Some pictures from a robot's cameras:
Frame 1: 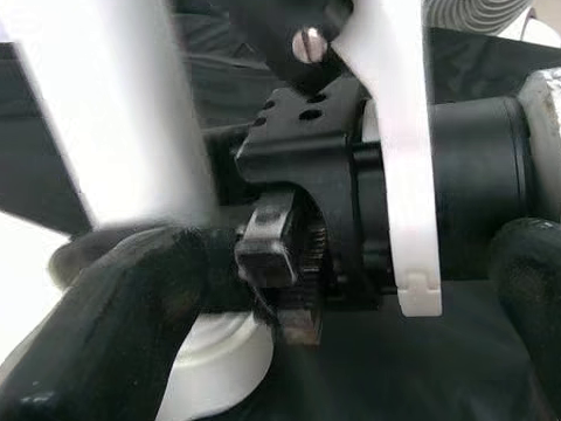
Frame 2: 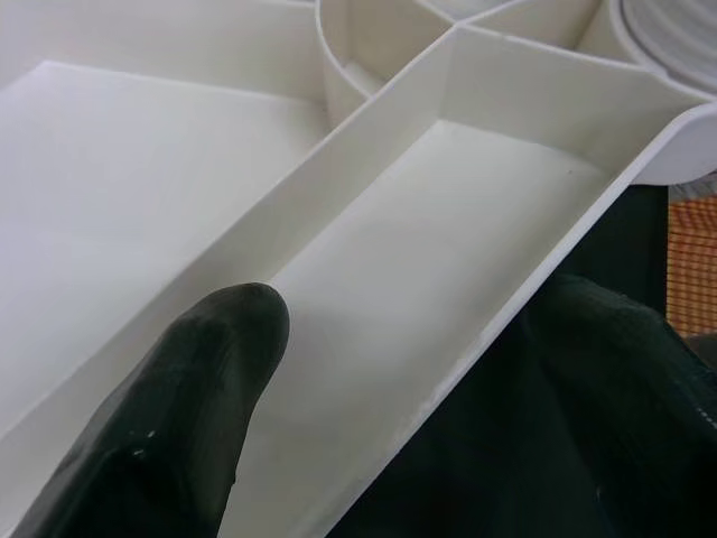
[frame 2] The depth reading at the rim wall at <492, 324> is 3.8 inches.
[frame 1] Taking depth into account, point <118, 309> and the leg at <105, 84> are 2.3 inches apart.
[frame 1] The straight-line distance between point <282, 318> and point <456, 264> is 1.7 inches.
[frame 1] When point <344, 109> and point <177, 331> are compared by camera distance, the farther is point <344, 109>.
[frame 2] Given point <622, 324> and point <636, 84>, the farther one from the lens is point <636, 84>.
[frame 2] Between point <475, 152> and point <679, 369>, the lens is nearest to point <679, 369>.
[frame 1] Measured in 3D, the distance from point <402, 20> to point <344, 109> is 1.2 inches.
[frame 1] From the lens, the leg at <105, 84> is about 4.2 inches away.
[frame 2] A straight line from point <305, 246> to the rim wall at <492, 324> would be 2.5 inches long.
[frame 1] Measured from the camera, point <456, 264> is 4.3 inches away.
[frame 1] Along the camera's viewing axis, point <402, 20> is 3.1 inches out.
